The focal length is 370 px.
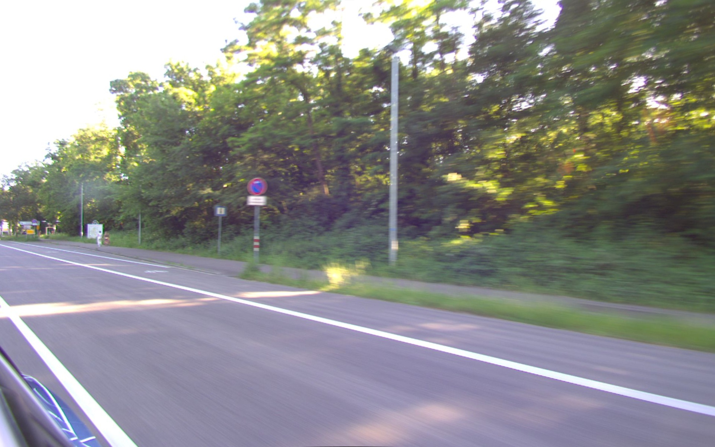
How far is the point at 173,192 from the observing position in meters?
24.6

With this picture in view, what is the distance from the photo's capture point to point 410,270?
12.8m

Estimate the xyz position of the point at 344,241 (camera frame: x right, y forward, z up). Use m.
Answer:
(-0.36, 16.90, -0.86)

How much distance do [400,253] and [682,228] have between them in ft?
31.1

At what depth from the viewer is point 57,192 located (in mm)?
58637

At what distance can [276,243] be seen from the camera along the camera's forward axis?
1957 cm

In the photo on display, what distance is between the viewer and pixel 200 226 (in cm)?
2779

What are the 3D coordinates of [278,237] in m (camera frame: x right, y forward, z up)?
(-3.93, 19.85, -0.79)

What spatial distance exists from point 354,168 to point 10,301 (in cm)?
1724

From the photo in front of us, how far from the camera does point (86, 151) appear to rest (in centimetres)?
4941

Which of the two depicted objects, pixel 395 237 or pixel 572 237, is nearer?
pixel 572 237

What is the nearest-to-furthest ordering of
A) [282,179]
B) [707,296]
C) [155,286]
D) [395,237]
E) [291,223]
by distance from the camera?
[707,296] < [155,286] < [395,237] < [291,223] < [282,179]

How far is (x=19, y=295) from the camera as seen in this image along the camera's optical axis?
29.5 feet

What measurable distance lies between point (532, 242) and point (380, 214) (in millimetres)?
9985

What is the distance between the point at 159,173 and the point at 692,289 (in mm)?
28331

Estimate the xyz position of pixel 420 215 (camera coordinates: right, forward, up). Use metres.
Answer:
(3.32, 18.01, 0.32)

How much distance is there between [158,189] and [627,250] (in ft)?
86.0

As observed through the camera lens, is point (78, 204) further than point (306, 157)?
Yes

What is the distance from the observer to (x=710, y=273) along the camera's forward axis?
8856 millimetres

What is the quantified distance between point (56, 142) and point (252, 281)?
69.7m

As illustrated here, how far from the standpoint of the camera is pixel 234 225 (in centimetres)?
2436

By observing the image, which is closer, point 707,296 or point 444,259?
point 707,296

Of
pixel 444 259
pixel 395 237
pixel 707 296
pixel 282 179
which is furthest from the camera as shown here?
pixel 282 179
